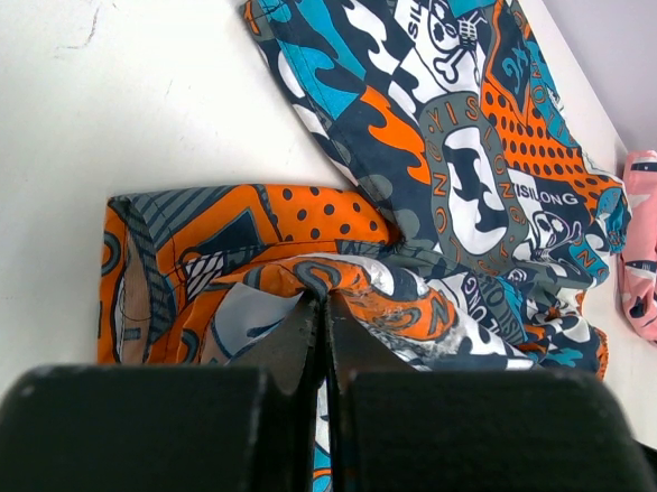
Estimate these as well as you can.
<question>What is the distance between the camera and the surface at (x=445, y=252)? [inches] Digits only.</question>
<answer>12.3</answer>
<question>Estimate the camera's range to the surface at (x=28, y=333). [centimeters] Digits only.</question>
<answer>17.5</answer>
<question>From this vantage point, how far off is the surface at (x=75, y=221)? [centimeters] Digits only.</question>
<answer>18.8</answer>
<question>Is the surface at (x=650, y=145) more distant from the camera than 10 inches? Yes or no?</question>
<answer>Yes.</answer>
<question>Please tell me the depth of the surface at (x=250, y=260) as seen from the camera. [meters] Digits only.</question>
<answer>0.211</answer>
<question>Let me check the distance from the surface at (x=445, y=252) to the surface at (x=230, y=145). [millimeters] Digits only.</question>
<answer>166</answer>
